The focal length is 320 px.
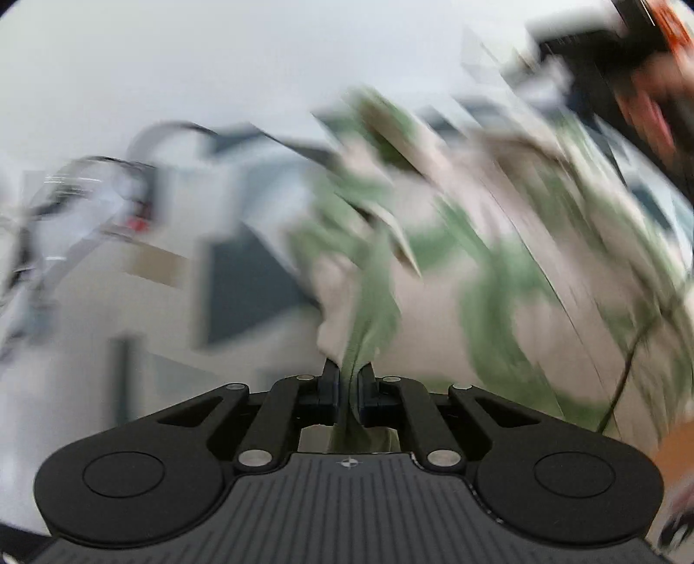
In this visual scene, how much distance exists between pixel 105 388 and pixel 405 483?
253 millimetres

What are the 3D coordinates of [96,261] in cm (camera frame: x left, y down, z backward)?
(28.1, -3.1, -28.2)

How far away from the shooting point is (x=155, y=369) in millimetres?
220

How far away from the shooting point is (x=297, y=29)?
1.188 ft

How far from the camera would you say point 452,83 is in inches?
19.26

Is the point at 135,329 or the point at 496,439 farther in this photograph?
the point at 135,329

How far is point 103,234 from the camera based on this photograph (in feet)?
1.037

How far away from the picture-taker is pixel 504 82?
497mm

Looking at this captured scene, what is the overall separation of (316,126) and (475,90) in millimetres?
323

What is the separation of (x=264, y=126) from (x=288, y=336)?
370 mm

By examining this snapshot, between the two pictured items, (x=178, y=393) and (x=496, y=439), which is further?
(x=178, y=393)

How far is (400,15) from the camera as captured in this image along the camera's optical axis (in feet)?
1.223

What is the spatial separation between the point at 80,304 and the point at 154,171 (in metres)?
0.246

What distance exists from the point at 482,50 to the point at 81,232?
71.1 centimetres

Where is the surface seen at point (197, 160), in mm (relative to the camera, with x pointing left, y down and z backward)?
(218, -184, -409)

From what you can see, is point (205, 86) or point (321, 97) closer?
point (205, 86)

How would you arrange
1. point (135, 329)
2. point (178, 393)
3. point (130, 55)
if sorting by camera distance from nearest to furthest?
point (178, 393), point (135, 329), point (130, 55)

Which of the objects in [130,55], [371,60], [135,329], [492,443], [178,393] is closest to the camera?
[492,443]

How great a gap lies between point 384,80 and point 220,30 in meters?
0.278

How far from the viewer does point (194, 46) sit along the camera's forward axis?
1.085ft

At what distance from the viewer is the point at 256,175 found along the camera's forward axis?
0.381 meters

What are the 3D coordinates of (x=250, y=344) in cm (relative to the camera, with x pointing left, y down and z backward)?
(7.7, 4.4, -24.8)

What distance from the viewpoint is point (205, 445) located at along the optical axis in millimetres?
63
